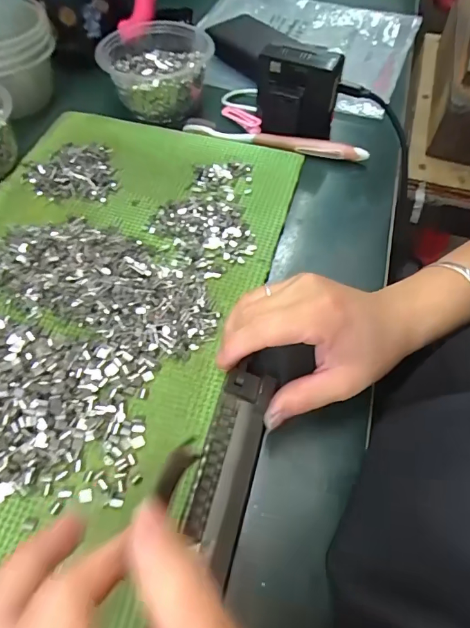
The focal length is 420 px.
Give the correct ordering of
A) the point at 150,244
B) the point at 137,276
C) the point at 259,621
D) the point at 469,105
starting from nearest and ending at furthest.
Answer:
the point at 259,621 → the point at 137,276 → the point at 150,244 → the point at 469,105

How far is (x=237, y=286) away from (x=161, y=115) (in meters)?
0.238

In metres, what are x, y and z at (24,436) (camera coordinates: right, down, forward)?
(-0.129, 0.075, 0.256)

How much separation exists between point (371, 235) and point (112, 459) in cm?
27.4

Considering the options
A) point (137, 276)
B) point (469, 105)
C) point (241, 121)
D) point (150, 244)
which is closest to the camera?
point (137, 276)

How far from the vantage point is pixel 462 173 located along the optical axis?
42.4 cm

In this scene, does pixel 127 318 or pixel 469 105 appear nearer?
pixel 127 318

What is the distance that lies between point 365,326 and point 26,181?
0.335 m

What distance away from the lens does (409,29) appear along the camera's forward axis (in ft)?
1.857

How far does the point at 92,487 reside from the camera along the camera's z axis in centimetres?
24.3

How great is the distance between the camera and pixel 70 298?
302 mm

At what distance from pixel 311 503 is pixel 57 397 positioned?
170 millimetres

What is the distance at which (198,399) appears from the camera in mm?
275

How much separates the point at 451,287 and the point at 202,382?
176 millimetres

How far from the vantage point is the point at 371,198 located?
0.387 m

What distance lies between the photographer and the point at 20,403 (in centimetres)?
26.0

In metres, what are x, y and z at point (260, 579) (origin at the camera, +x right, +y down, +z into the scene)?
(0.014, 0.144, 0.227)

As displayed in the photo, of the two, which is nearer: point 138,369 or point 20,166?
point 138,369

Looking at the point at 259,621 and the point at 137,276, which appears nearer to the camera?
the point at 259,621

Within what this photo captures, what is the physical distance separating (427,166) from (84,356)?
37.9 centimetres

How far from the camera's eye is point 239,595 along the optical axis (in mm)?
220

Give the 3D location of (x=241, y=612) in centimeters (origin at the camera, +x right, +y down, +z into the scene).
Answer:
(0.3, 15.3, 21.5)

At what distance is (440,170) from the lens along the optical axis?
1.402ft
